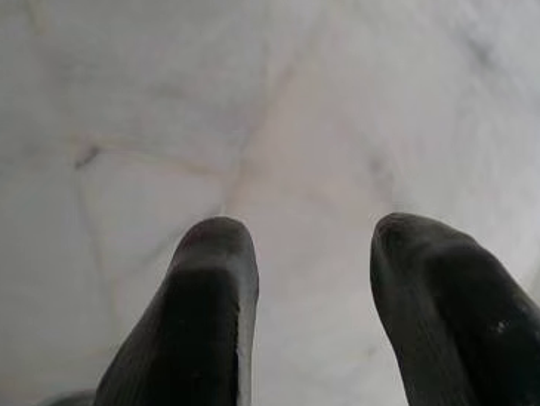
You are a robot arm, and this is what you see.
**Question:** At what distance from the camera does pixel (76,37) appear?
**Answer:** Looks like 66.0 cm.

**Question:** What's the depth to pixel (336,117)?
**Answer:** 64.7 cm, roughly.

**Question:** How far does the camera sit from pixel (182,76)?
**Answer:** Maybe 65.3 cm.

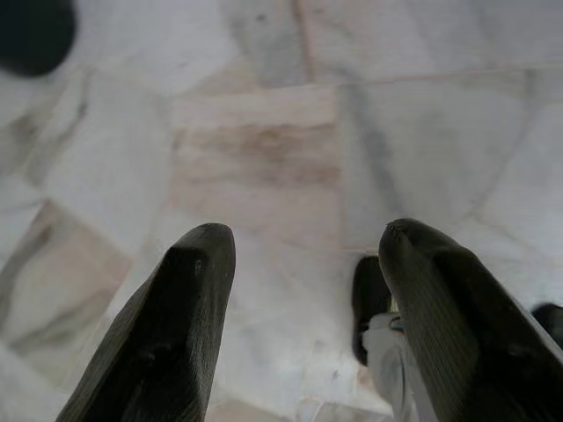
**Question:** At what distance from the camera does pixel (19,115) appear?
**Answer:** Looks like 85.2 cm.

**Question:** What's the depth to pixel (538,275)?
**Answer:** 64.5 cm, roughly.

**Question:** How far does the camera sit from pixel (178,165)?
**Answer:** Maybe 76.2 cm.

